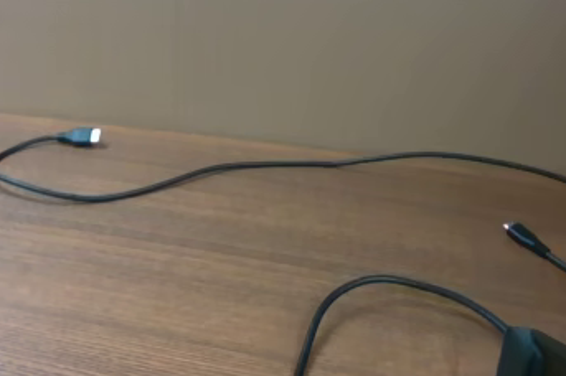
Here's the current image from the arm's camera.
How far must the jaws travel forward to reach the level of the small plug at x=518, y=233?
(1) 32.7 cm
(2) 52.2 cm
1
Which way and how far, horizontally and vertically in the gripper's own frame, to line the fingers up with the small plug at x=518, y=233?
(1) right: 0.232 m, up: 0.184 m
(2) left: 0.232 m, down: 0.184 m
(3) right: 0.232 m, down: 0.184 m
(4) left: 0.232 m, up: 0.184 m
3
